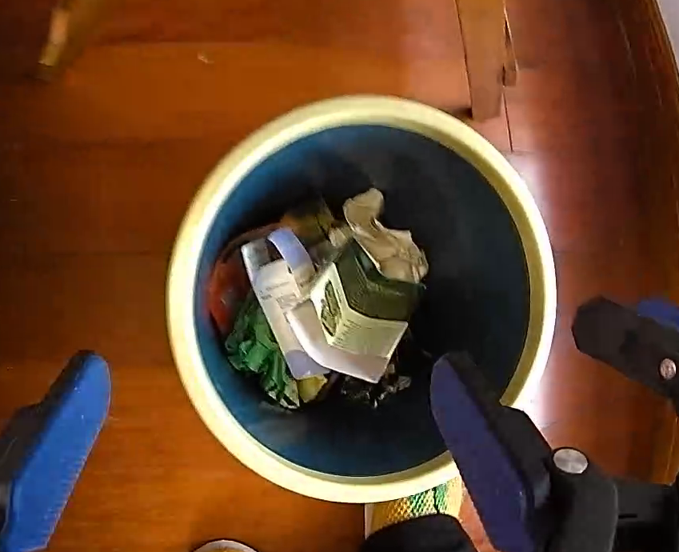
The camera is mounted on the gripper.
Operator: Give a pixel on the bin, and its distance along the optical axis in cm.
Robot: (539, 281), 30.5 centimetres
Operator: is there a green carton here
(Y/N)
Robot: Y
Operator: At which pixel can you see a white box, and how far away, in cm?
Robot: (279, 286), 36.4 centimetres
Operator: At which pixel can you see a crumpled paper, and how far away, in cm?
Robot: (382, 234), 40.4 centimetres
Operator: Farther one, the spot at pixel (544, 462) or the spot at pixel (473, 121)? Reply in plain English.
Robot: The spot at pixel (473, 121).
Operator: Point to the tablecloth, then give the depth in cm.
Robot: I can't see the tablecloth here.
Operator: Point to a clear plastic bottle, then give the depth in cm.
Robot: The camera can't see the clear plastic bottle from here.
